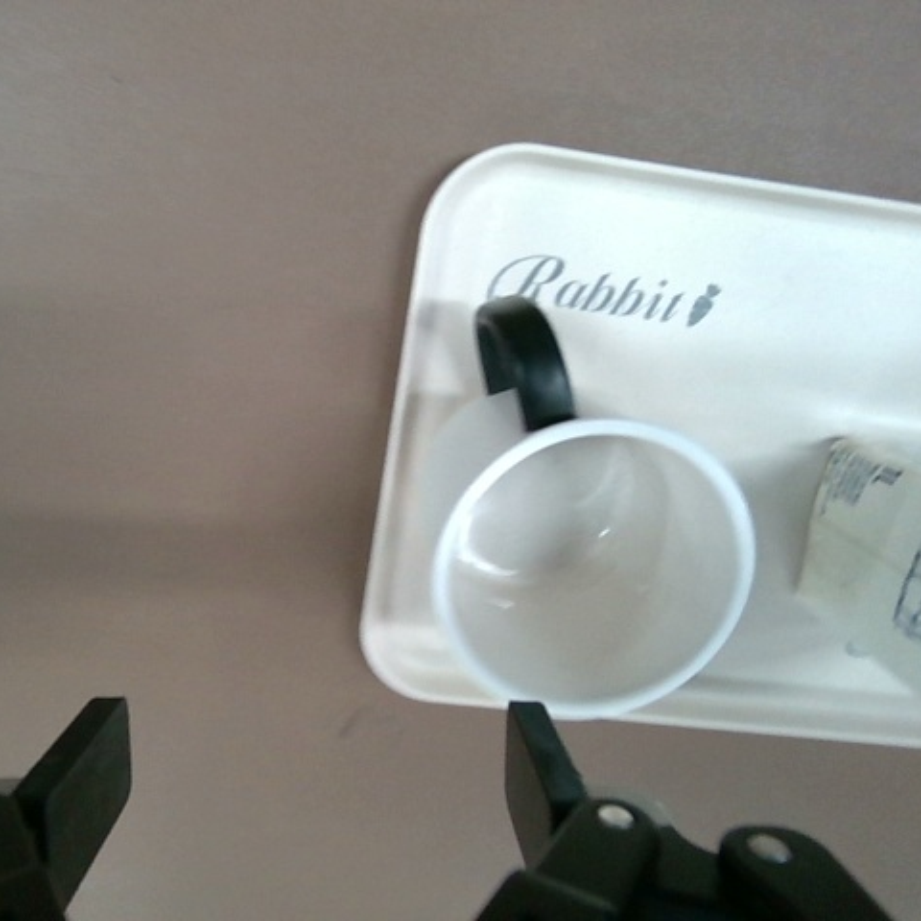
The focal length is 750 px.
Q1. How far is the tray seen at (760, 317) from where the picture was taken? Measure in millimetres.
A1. approximately 284 mm

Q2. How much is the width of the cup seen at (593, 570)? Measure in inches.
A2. approximately 4.6 in

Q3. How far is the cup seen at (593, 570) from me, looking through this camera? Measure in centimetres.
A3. approximately 30.3 cm

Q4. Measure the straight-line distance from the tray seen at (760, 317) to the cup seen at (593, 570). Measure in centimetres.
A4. approximately 11.7 cm

